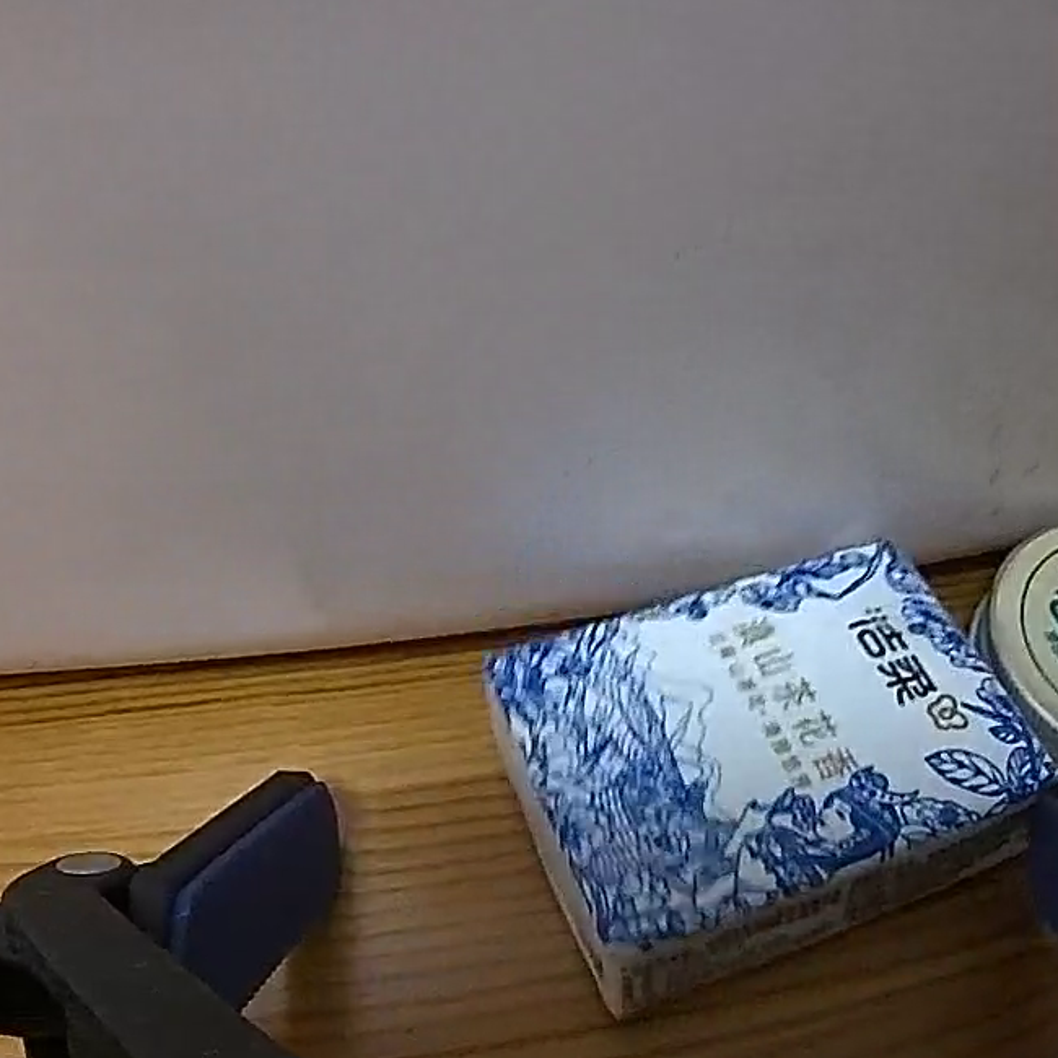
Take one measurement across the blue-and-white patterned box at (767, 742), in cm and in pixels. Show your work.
Actual size ≈ 4.8 cm
Opposite edges: (706, 590), (842, 927)
Apparent size = √((842 − 706)² + (927 − 590)²) = 363 px
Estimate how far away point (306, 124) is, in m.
0.106
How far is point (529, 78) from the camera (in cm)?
10.8
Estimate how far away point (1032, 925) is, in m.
0.155
